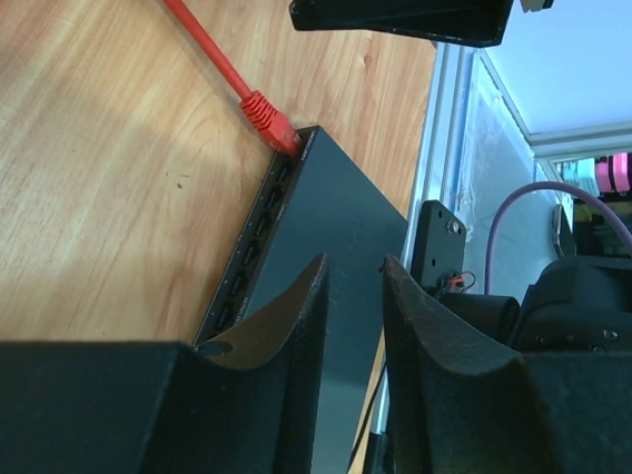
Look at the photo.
The flat matte-black switch seen at x=329, y=219 closer than 50mm to the fingertips? Yes or no? No
how far to the red moulded plug seen at x=270, y=121 from the fingertips
Use millimeters. 89
